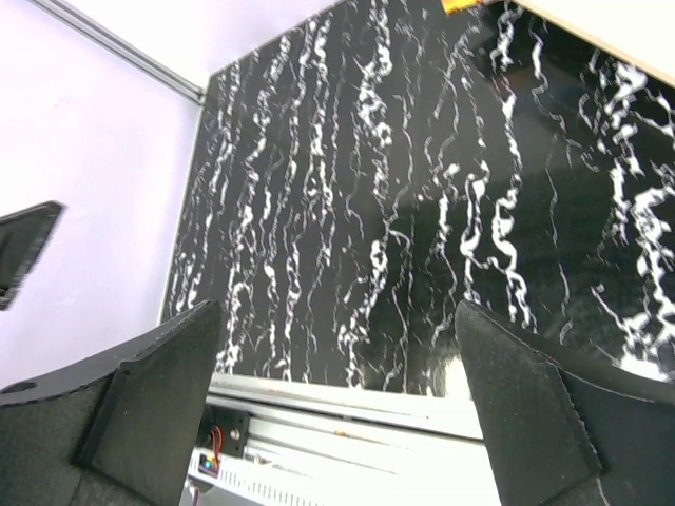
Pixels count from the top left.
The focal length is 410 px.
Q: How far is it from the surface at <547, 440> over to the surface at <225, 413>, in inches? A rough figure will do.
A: Around 26 in
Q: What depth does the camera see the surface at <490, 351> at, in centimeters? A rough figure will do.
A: Around 12 cm
